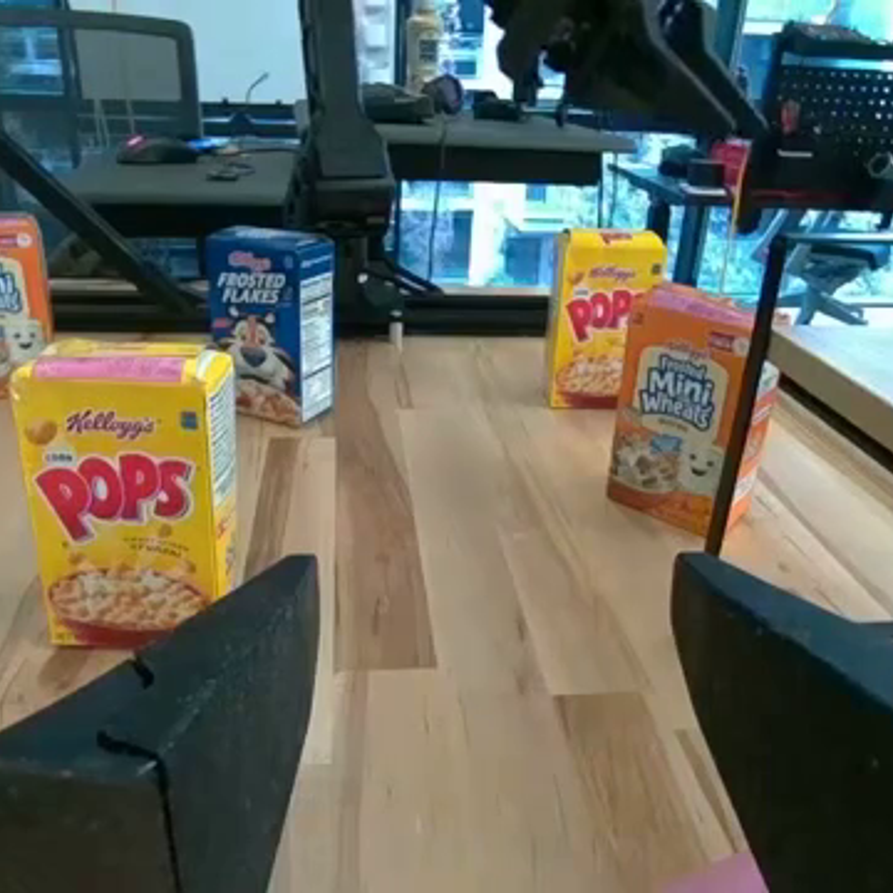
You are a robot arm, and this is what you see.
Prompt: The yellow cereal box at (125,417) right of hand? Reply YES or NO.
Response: NO

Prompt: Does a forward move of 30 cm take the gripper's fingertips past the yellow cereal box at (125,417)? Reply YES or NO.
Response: YES

